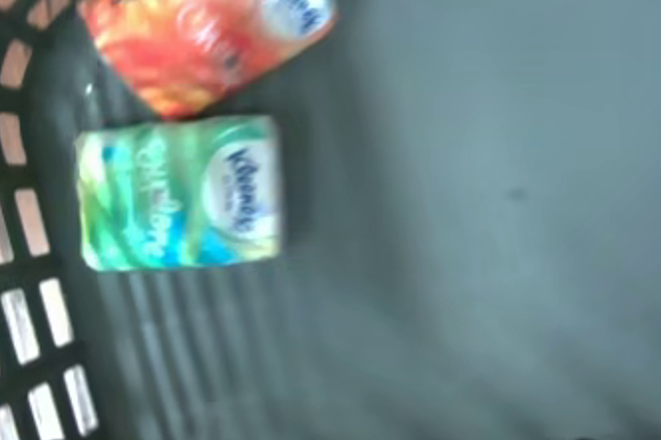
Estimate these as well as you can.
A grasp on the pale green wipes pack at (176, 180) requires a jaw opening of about 2.0 in.
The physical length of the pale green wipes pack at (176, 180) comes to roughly 2.9 in.
